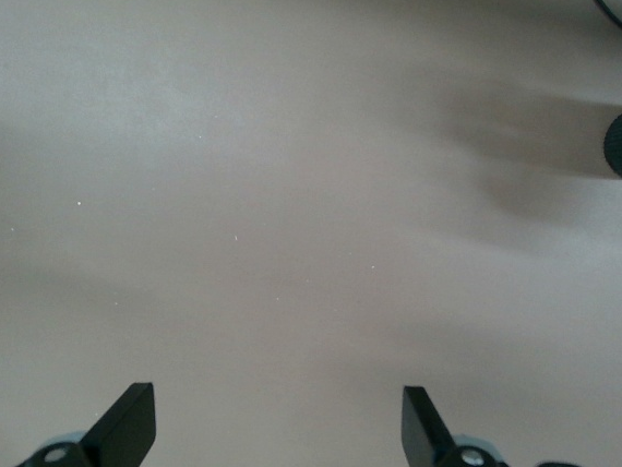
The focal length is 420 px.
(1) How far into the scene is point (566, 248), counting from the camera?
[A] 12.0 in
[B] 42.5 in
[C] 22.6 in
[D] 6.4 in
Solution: C
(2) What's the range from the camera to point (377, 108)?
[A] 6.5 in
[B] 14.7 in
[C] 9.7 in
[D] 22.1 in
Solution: D
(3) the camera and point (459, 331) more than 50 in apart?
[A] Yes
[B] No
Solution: B
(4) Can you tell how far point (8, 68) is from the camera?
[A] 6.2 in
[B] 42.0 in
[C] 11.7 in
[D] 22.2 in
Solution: D
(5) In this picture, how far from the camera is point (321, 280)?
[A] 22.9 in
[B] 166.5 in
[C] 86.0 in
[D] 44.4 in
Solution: A
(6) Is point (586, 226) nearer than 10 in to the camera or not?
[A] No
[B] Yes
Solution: A
